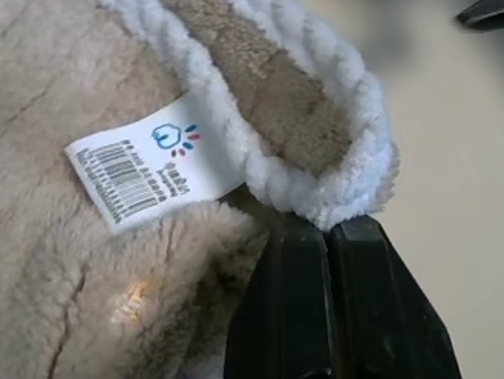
**To pick up the small white tag, how wide is it across?**
about 3.1 cm

**What depth does the camera see the small white tag at?**
about 13.3 cm

